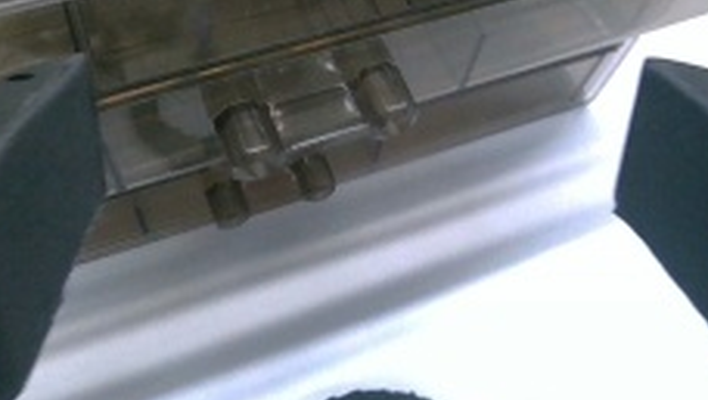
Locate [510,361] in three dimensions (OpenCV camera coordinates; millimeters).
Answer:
(42, 44, 189)

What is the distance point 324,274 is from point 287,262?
11 millimetres

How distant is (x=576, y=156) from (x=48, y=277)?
0.580 feet

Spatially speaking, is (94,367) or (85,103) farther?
(94,367)

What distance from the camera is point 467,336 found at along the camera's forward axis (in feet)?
0.63

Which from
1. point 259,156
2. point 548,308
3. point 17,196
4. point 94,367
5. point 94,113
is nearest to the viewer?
point 17,196

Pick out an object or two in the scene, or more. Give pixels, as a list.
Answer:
- clear knobbed handle (299, 119)

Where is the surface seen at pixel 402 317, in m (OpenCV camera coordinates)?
(0.013, 0.033, 0.191)

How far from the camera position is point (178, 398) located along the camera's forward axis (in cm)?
17.5

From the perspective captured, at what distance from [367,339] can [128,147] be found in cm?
8.4

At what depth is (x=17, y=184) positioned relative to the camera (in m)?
0.08

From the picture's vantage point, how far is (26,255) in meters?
0.08

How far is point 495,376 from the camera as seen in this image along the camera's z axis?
0.612ft

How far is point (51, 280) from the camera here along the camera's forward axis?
0.09m

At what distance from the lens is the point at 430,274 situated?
19.8cm

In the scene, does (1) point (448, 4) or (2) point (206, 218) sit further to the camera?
(2) point (206, 218)

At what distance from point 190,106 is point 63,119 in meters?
0.06

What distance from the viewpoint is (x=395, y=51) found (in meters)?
0.16
